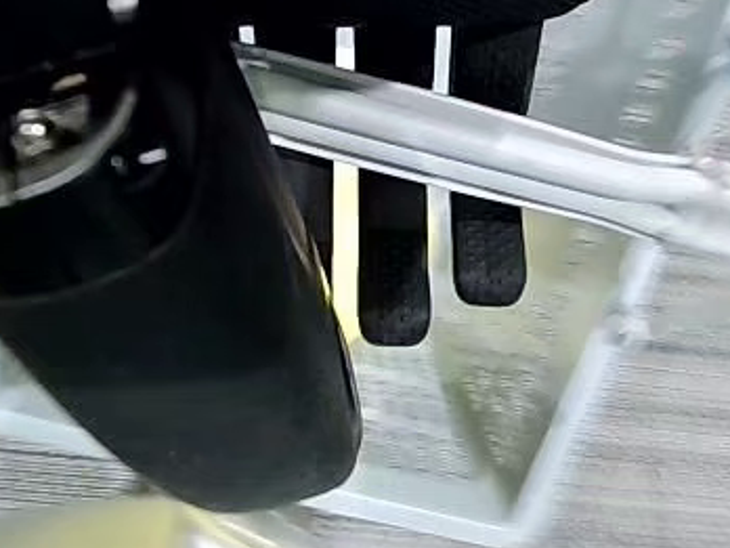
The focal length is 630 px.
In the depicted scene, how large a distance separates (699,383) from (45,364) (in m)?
0.71

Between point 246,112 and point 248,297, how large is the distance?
0.02 metres

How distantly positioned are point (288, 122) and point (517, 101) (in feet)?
0.14

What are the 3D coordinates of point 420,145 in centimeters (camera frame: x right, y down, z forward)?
(0.9, -2.1, 10.1)

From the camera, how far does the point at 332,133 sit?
103 millimetres

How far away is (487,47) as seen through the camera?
4.29 inches

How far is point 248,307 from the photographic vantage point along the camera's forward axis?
0.07 m

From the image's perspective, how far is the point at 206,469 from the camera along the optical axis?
91mm

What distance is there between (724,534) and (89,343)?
738 mm

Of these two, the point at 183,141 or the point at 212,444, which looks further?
the point at 212,444

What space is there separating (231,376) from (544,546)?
637mm

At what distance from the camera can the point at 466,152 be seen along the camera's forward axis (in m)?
0.10

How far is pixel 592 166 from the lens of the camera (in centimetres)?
10.3

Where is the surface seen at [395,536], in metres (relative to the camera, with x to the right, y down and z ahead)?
(0.028, 0.244, 0.619)

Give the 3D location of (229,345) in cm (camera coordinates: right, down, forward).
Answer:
(-1.5, 0.8, 7.1)

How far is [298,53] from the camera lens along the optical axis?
4.04 inches

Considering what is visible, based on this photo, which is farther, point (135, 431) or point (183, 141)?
point (135, 431)

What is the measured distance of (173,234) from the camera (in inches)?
2.24

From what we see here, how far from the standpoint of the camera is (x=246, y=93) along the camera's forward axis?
6.6cm

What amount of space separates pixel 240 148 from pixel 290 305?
0.073 ft
